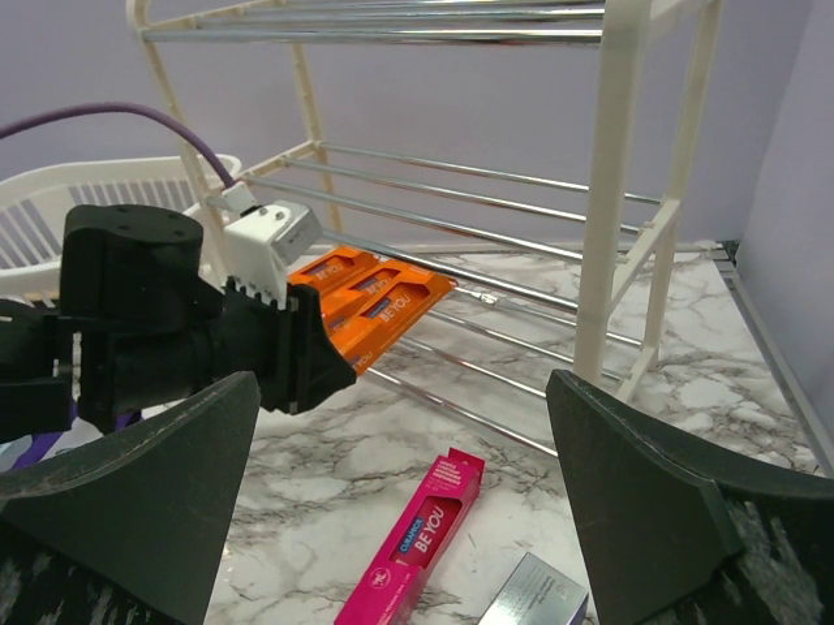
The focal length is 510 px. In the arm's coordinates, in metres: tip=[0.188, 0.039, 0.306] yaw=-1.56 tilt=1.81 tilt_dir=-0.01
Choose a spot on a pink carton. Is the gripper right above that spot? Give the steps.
Pink carton: at (383, 598)
Going straight down, the gripper lands: below the image
Error right in the image ≈ -0.048 m
Error up in the image ≈ 0.061 m
Image right, in the arm's axes = (cos(yaw), sin(yaw)) = (cos(-1.56), sin(-1.56)) = (0.011, -1.000)
Image up, in the arm's axes = (-sin(yaw), cos(yaw)) = (1.000, 0.011)
Move = error right × image right + error up × image up = -0.048 × (0.011, -1.000) + 0.061 × (1.000, 0.011) = (0.060, 0.049) m
Goal = tip + move = (0.188, 0.039) + (0.060, 0.049) = (0.248, 0.088) m
Distance to move = √(0.060² + 0.049²) = 0.077 m
Lined up (within 0.02 m)? 0.077 ≥ 0.02, so no
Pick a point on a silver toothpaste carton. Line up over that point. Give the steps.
Silver toothpaste carton: at (537, 595)
Going straight down, the gripper lands: below the image
Error right in the image ≈ 0.057 m
Error up in the image ≈ 0.054 m
Image right, in the arm's axes = (cos(yaw), sin(yaw)) = (cos(-1.56), sin(-1.56)) = (0.011, -1.000)
Image up, in the arm's axes = (-sin(yaw), cos(yaw)) = (1.000, 0.011)
Move = error right × image right + error up × image up = 0.057 × (0.011, -1.000) + 0.054 × (1.000, 0.011) = (0.055, -0.056) m
Goal = tip + move = (0.188, 0.039) + (0.055, -0.056) = (0.243, -0.017) m
Distance to move = √(0.055² + (-0.056)²) = 0.078 m
Lined up to begin with (within 0.02 m)? 0.078 ≥ 0.02, so no
